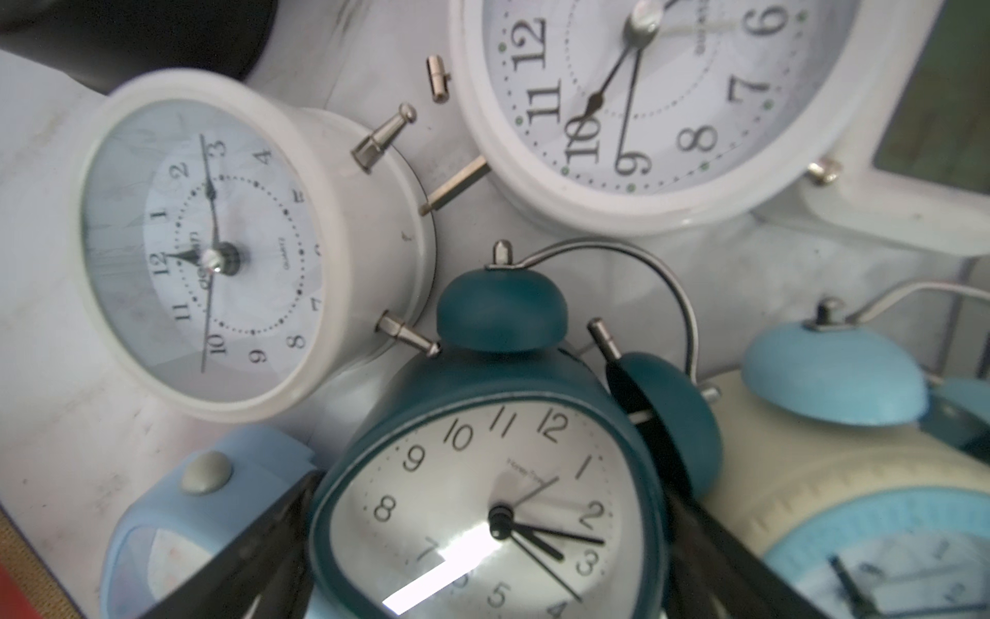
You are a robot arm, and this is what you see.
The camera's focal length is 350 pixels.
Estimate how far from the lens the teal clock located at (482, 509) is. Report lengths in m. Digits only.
0.085

